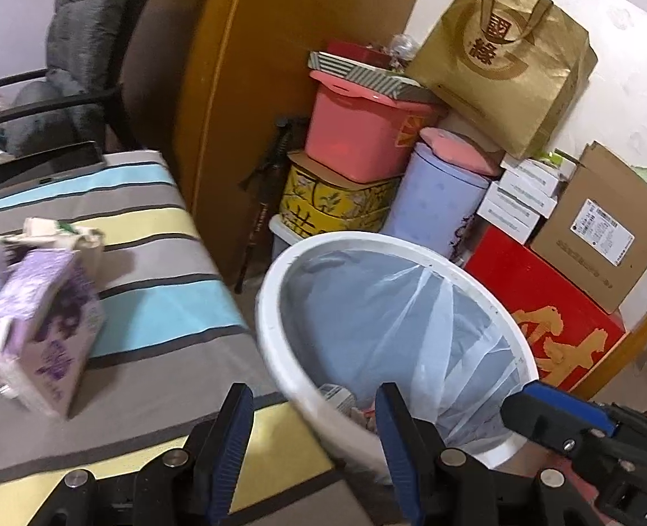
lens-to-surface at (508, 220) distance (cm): 62.2
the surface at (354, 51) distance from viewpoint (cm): 61.9
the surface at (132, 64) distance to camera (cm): 65.4
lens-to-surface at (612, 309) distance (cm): 52.4
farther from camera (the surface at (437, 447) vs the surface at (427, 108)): surface at (427, 108)
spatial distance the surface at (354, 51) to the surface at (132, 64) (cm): 53.2
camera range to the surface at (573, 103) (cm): 58.2
